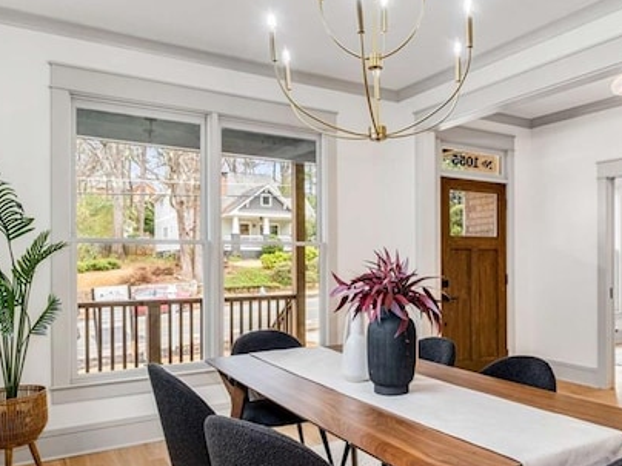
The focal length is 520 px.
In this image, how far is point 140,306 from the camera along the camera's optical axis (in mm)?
3918

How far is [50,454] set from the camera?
3.45m

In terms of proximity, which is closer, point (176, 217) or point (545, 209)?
point (176, 217)

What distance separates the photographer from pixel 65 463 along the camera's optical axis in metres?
3.38

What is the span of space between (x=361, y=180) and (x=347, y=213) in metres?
0.33

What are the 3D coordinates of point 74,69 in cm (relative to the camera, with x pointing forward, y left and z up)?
(366, 151, 104)

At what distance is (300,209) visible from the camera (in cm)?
445

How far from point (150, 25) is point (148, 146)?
819 mm

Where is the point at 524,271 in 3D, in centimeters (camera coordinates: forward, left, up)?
(551, -235, -42)

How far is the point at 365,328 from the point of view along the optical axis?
2262 millimetres

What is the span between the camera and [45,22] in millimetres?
3590

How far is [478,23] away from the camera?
131 inches

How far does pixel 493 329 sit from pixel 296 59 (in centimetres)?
333

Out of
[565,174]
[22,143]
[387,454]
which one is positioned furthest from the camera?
[565,174]

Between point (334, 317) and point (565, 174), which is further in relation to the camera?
point (565, 174)

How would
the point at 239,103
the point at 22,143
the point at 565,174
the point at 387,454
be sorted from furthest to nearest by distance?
1. the point at 565,174
2. the point at 239,103
3. the point at 22,143
4. the point at 387,454

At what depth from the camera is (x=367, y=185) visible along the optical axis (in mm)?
4629

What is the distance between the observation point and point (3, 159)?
11.4ft

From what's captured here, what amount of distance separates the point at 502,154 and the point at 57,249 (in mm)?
4313

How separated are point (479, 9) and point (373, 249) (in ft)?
6.98

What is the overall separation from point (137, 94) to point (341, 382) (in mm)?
2618

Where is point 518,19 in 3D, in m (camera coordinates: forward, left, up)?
(3.24, -1.31, 1.34)
